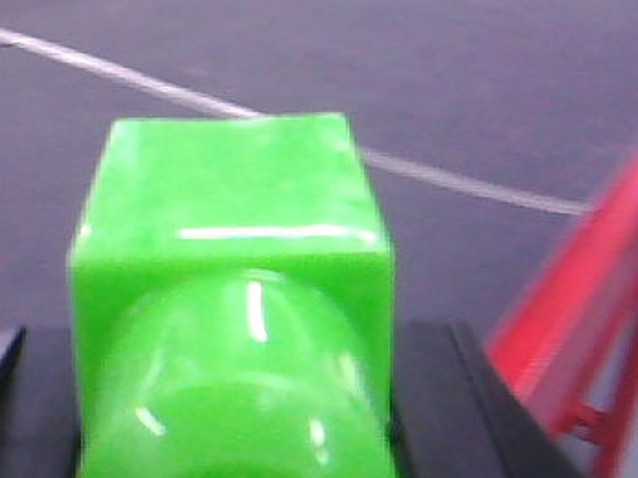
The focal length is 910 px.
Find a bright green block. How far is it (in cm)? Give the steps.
Pixel: (230, 258)
Edge pixels: (78, 366), (389, 359)
Size in pixels = sqrt((389 - 78)^2 + (366 - 359)^2) = 311 px
Real size ≈ 3.3 cm
Distance from the camera = focal length * real size / size in pixels = 910 * 3.3 / 311 = 9.7 cm
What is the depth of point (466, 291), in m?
0.634
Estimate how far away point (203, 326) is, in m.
0.088
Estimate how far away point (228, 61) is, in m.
1.061
